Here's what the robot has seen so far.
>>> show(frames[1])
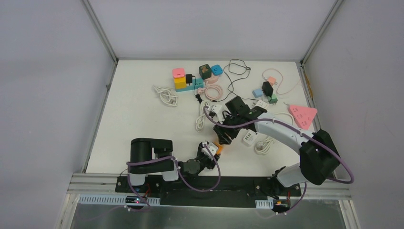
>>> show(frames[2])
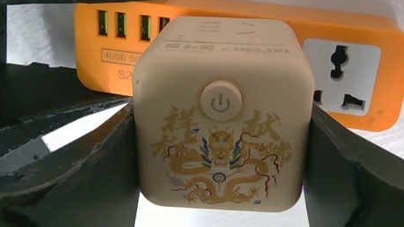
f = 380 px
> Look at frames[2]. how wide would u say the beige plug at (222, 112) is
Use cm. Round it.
about 5 centimetres
